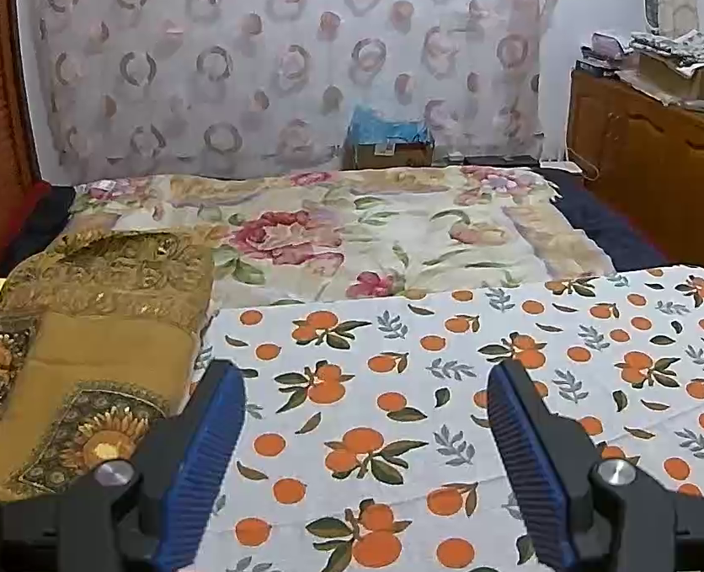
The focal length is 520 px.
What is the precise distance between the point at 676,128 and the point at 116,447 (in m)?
1.896

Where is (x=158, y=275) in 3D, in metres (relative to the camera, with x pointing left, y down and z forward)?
(0.164, -0.007, 0.420)

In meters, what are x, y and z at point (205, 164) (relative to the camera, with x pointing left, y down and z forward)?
(0.635, -0.515, 2.134)

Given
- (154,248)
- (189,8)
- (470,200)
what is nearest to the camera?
(154,248)

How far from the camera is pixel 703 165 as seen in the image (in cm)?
140.7

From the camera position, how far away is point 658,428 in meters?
0.335

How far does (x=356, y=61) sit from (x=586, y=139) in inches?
43.92

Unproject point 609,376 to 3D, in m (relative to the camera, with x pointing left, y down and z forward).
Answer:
(-0.211, 0.078, 0.387)

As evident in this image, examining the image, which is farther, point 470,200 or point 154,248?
point 470,200

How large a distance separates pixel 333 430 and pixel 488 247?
876mm

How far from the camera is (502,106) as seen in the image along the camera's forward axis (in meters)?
2.145

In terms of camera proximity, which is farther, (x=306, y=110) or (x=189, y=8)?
(x=306, y=110)

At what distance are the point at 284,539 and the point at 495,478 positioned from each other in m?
0.142

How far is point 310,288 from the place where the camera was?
3.317 feet

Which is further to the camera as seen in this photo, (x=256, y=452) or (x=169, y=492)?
(x=256, y=452)

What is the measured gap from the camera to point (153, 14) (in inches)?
69.83

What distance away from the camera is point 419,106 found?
212.5 centimetres

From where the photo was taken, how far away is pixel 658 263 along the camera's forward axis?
1.038m

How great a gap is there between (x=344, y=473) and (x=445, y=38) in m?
2.066

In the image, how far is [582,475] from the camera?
7.5 centimetres

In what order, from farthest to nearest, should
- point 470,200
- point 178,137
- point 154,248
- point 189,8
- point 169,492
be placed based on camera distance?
1. point 178,137
2. point 189,8
3. point 470,200
4. point 154,248
5. point 169,492

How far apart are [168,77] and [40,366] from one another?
6.301ft

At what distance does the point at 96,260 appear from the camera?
16.89 inches
